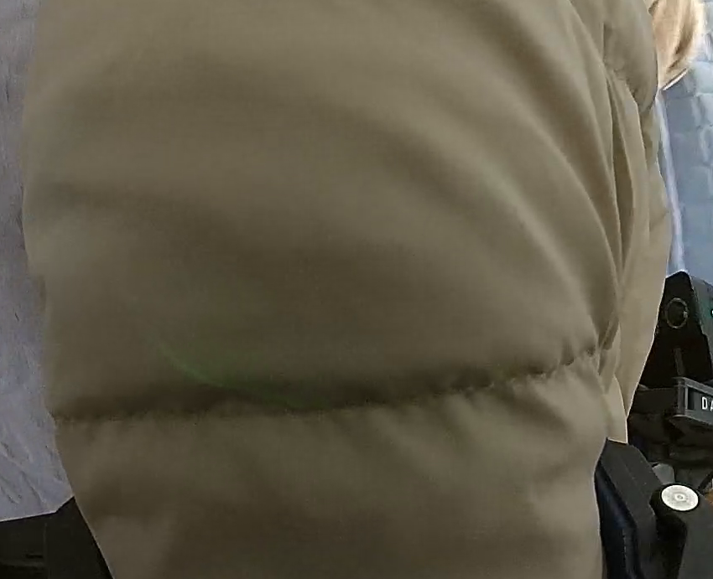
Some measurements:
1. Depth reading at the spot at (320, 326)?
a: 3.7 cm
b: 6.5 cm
b
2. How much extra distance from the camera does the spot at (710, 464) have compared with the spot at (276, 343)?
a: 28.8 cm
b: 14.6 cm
b
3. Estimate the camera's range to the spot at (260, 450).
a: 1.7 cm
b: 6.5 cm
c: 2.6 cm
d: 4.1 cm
b
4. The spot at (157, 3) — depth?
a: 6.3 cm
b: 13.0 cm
a
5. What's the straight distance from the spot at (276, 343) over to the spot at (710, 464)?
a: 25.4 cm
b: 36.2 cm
a
